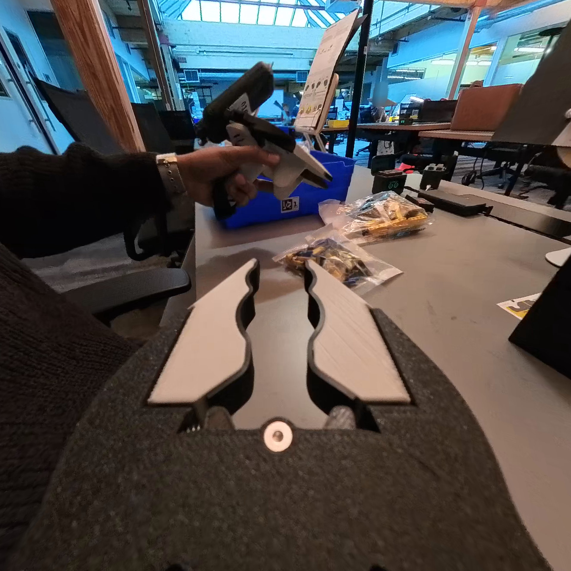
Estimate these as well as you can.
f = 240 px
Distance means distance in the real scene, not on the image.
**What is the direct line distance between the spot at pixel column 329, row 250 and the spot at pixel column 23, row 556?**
Estimated: 13.1 in.

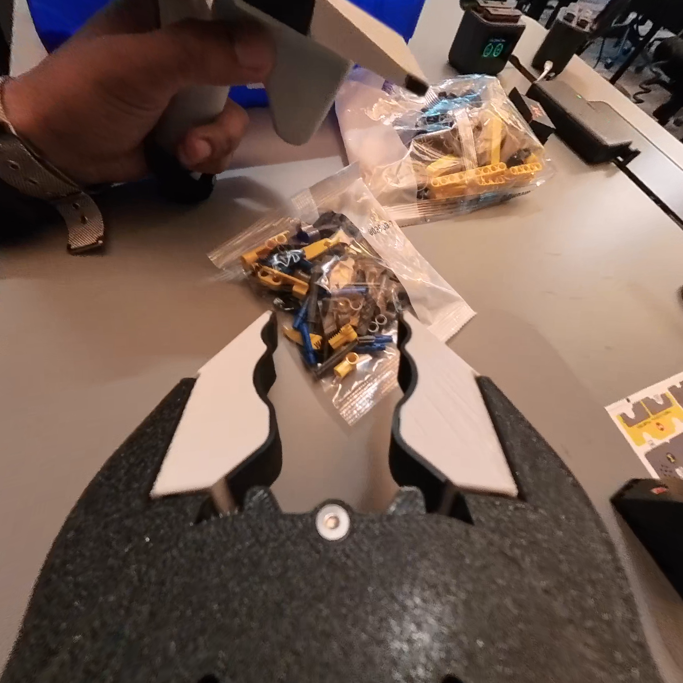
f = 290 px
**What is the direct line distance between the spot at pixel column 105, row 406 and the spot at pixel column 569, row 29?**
Estimated: 26.4 in.

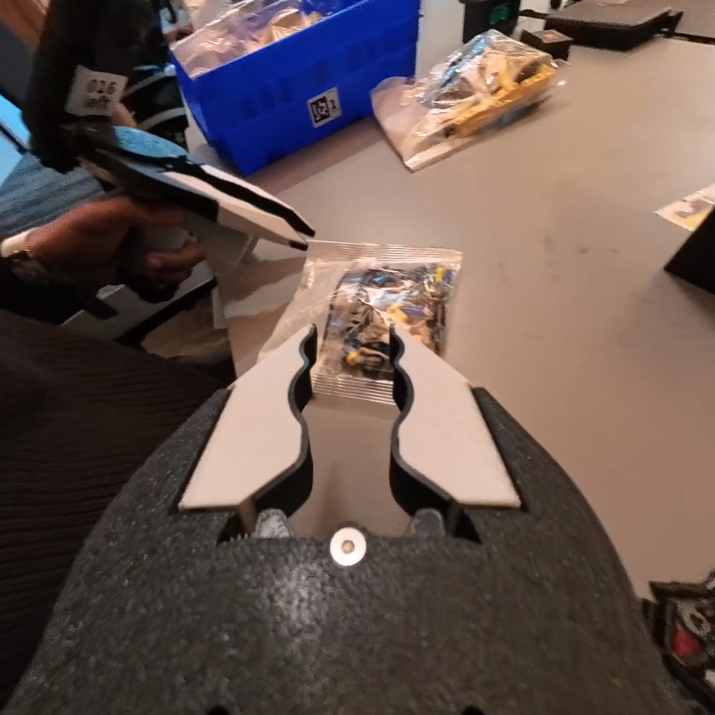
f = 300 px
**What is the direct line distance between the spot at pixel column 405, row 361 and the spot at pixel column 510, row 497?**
Estimated: 2.1 in.

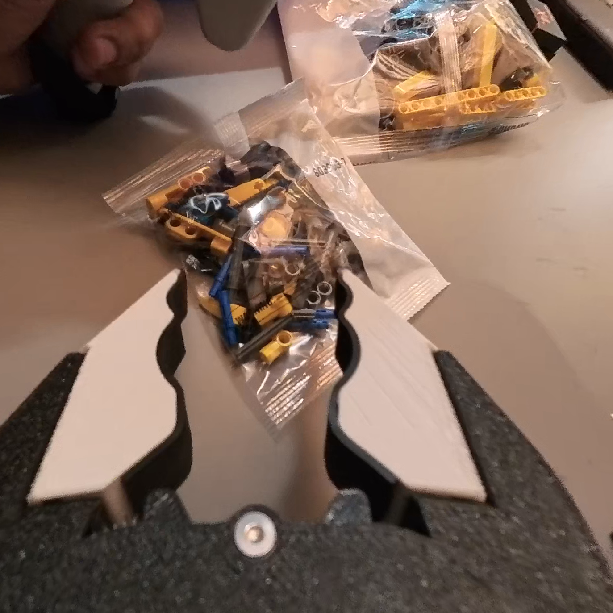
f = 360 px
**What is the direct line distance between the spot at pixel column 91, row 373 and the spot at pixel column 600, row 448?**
Estimated: 9.1 in.

